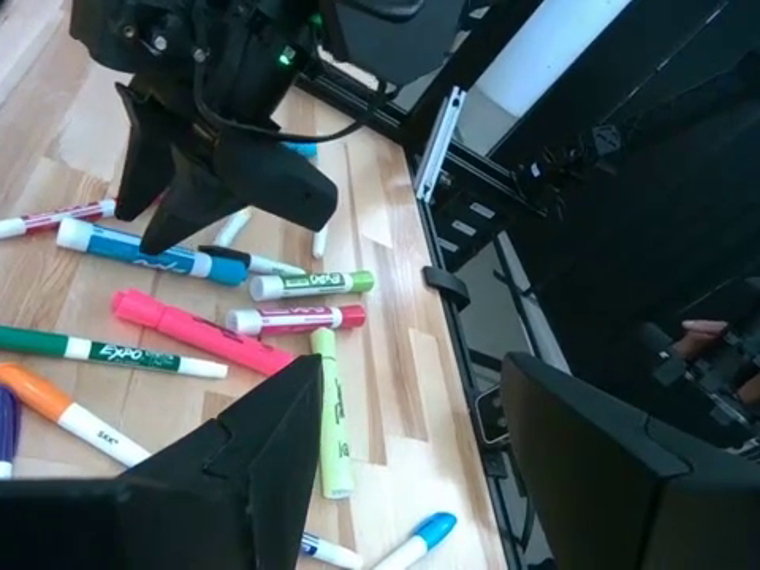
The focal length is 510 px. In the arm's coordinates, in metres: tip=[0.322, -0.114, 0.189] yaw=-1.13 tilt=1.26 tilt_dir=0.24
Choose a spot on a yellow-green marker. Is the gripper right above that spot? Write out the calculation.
Yellow-green marker: at (333, 456)
Where the gripper would land: below the image
Gap right in the image ~ 0.077 m
Gap up in the image ~ 0.102 m
Image right, in the arm's axes = (cos(yaw), sin(yaw)) = (cos(-1.13), sin(-1.13)) = (0.427, -0.904)
Image up, in the arm's axes = (-sin(yaw), cos(yaw)) = (0.904, 0.427)
Move = gap right * image right + gap up * image up = 0.077 * (0.427, -0.904) + 0.102 * (0.904, 0.427) = (0.125, -0.026) m
Goal = tip + move = (0.322, -0.114) + (0.125, -0.026) = (0.447, -0.140) m
Length of the move = sqrt(0.125**2 + (-0.026)**2) = 0.128 m
Lined up (within 0.02 m)? 0.128 >= 0.02, so no
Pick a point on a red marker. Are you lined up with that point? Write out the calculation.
Red marker: at (136, 307)
Where the gripper would land: below the image
Gap right in the image ~ -0.063 m
Gap up in the image ~ 0.150 m
Image right, in the arm's axes = (cos(yaw), sin(yaw)) = (cos(-1.13), sin(-1.13)) = (0.427, -0.904)
Image up, in the arm's axes = (-sin(yaw), cos(yaw)) = (0.904, 0.427)
Move = gap right * image right + gap up * image up = -0.063 * (0.427, -0.904) + 0.150 * (0.904, 0.427) = (0.109, 0.121) m
Goal = tip + move = (0.322, -0.114) + (0.109, 0.121) = (0.431, 0.007) m
Length of the move = sqrt(0.109**2 + 0.121**2) = 0.163 m
Lined up (within 0.02 m)? 0.163 >= 0.02, so no
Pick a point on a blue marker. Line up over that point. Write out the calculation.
Blue marker: at (98, 239)
Where the gripper would land: below the image
Gap right in the image ~ -0.100 m
Gap up in the image ~ 0.186 m
Image right, in the arm's axes = (cos(yaw), sin(yaw)) = (cos(-1.13), sin(-1.13)) = (0.427, -0.904)
Image up, in the arm's axes = (-sin(yaw), cos(yaw)) = (0.904, 0.427)
Move = gap right * image right + gap up * image up = -0.100 * (0.427, -0.904) + 0.186 * (0.904, 0.427) = (0.125, 0.170) m
Goal = tip + move = (0.322, -0.114) + (0.125, 0.170) = (0.447, 0.056) m
Length of the move = sqrt(0.125**2 + 0.170**2) = 0.211 m
Already lined up (within 0.02 m)? 0.211 >= 0.02, so no
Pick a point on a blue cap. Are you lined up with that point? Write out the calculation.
Blue cap: at (436, 528)
Where the gripper would land: below the image
Gap right in the image ~ 0.160 m
Gap up in the image ~ 0.081 m
Image right, in the arm's axes = (cos(yaw), sin(yaw)) = (cos(-1.13), sin(-1.13)) = (0.427, -0.904)
Image up, in the arm's axes = (-sin(yaw), cos(yaw)) = (0.904, 0.427)
Move = gap right * image right + gap up * image up = 0.160 * (0.427, -0.904) + 0.081 * (0.904, 0.427) = (0.142, -0.110) m
Goal = tip + move = (0.322, -0.114) + (0.142, -0.110) = (0.464, -0.224) m
Length of the move = sqrt(0.142**2 + (-0.110)**2) = 0.180 m
Lined up (within 0.02 m)? 0.180 >= 0.02, so no
